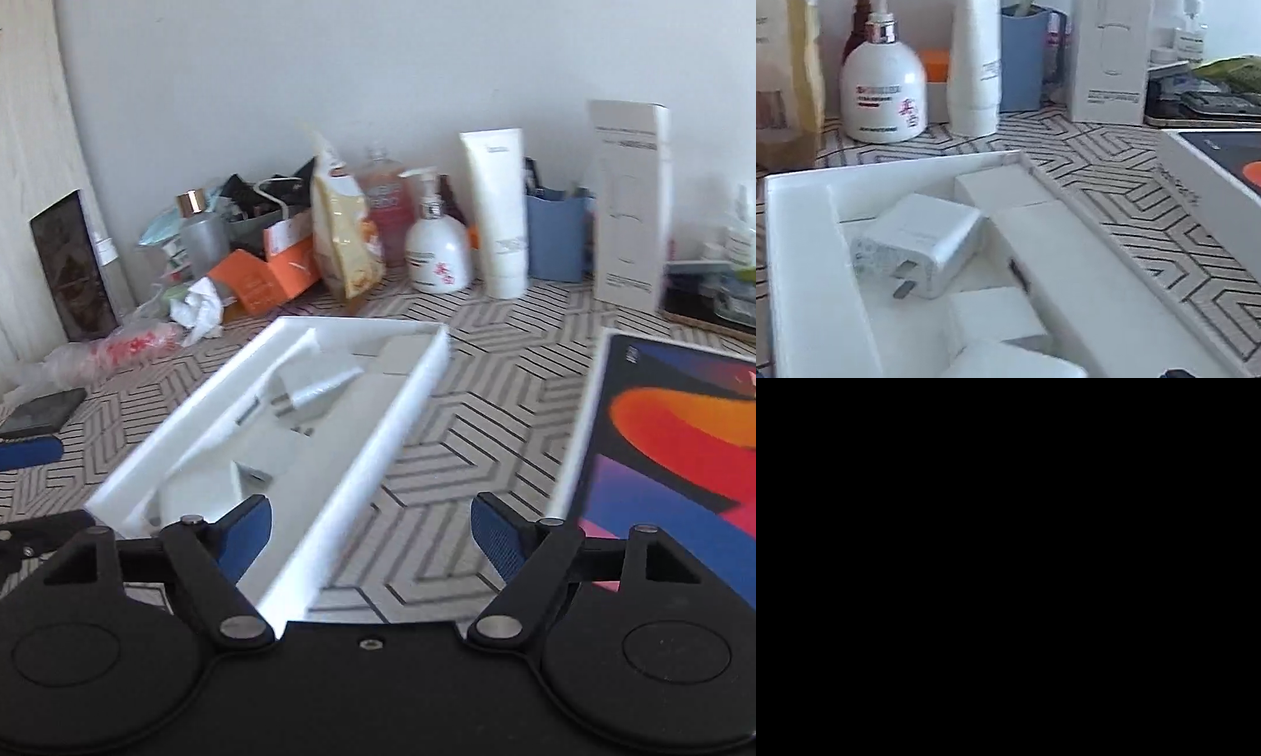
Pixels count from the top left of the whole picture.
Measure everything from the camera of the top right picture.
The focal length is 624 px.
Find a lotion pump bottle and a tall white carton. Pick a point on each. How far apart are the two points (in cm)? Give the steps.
Lotion pump bottle: at (884, 83), depth ~ 51.1 cm
Tall white carton: at (1112, 11), depth ~ 54.5 cm
Difference in the image plane ~ 22.2 cm
Depth difference = 54.5 - 51.1 = 3.4 cm
Straight-line distance = sqrt(difference in the image plane**2 + depth difference**2) = sqrt(22.2**2 + 3.4**2) = 22.5 cm
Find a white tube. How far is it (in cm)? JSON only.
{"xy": [978, 32], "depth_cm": 51.1}
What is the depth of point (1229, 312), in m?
0.321
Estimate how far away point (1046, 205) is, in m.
0.359
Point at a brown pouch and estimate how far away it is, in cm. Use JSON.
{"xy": [763, 24], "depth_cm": 41.6}
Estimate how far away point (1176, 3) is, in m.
0.666
